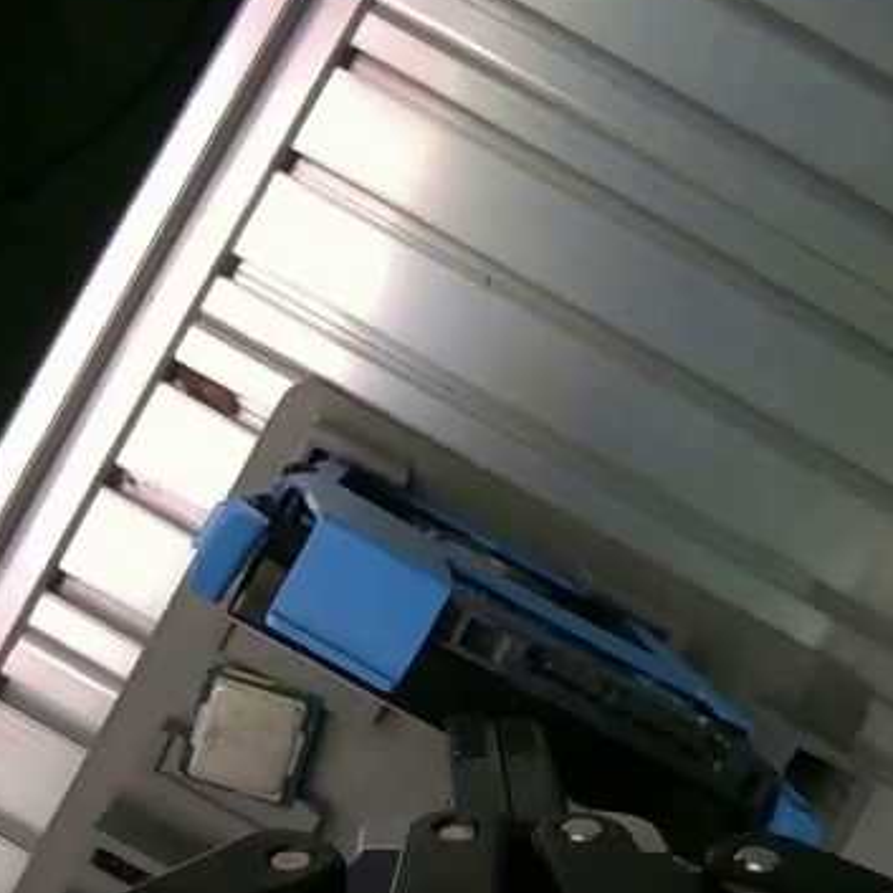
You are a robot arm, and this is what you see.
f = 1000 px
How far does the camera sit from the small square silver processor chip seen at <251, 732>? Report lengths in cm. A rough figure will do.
Around 31 cm.

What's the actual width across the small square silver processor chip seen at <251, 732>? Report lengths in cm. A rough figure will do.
4 cm or so.

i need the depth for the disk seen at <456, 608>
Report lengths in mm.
Around 176 mm.

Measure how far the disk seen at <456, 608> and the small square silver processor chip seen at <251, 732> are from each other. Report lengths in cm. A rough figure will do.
Close to 16 cm.

